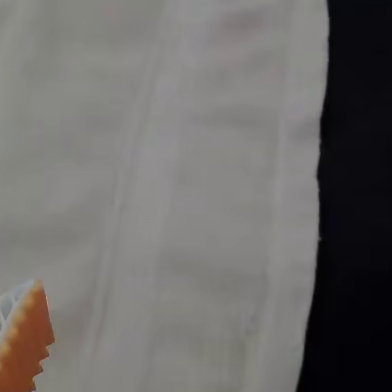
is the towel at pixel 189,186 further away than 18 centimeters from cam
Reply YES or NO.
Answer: YES
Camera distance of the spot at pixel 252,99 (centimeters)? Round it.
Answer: 26 centimeters
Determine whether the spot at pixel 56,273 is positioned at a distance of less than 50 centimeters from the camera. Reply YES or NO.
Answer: YES
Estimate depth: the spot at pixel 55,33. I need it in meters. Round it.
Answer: 0.31 meters
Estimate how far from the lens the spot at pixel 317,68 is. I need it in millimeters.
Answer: 263 millimeters
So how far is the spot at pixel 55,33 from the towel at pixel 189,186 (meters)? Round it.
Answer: 0.14 meters
